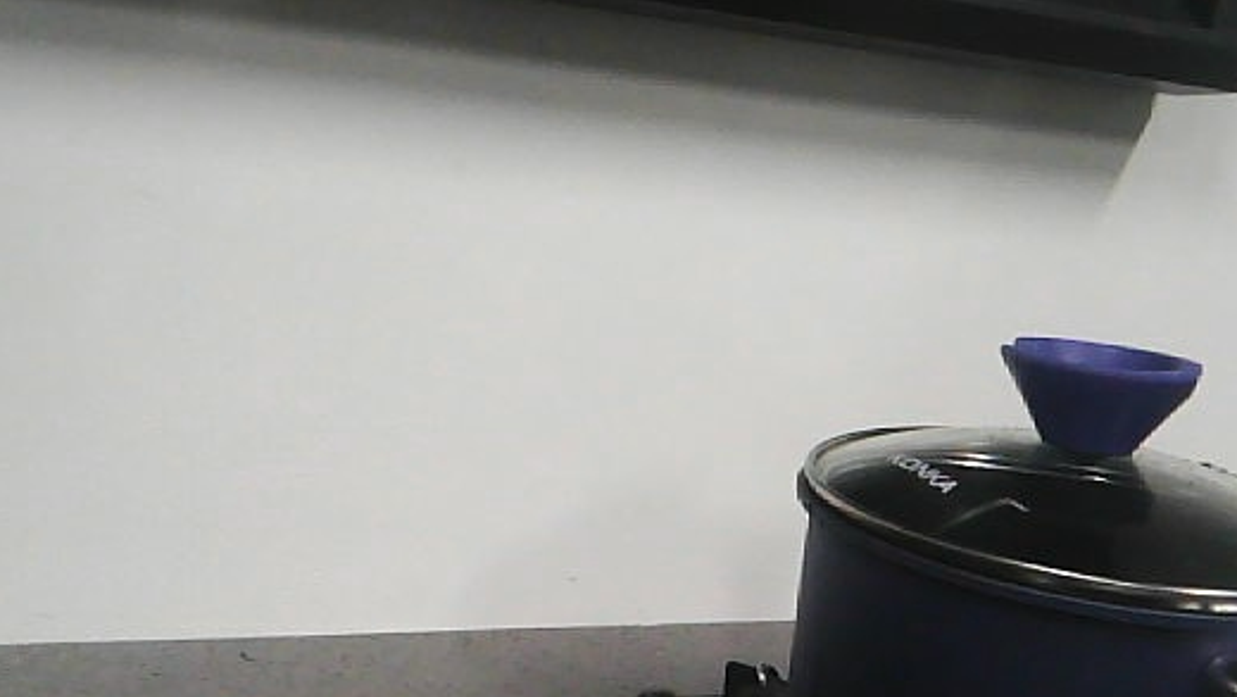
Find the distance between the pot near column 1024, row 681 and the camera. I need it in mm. About 300 millimetres
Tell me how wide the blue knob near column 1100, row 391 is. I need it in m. About 0.046 metres
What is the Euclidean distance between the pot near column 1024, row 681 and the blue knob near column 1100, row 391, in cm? About 9.3 centimetres
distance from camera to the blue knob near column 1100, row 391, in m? About 0.342 metres
